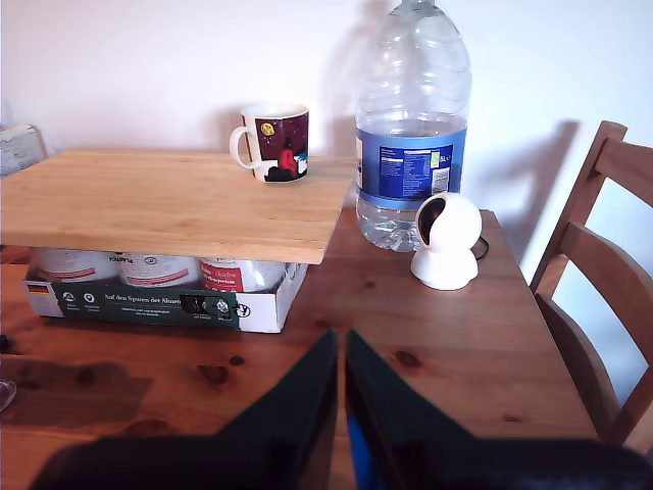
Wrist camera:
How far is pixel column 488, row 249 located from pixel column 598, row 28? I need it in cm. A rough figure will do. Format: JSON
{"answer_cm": 35}
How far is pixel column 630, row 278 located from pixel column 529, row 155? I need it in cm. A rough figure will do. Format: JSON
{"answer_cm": 27}
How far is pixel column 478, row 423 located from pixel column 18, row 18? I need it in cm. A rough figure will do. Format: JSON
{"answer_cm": 91}
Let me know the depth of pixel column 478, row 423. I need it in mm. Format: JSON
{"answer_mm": 431}
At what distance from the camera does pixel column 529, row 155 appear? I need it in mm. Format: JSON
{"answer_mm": 764}
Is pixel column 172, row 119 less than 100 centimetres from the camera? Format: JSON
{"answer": true}
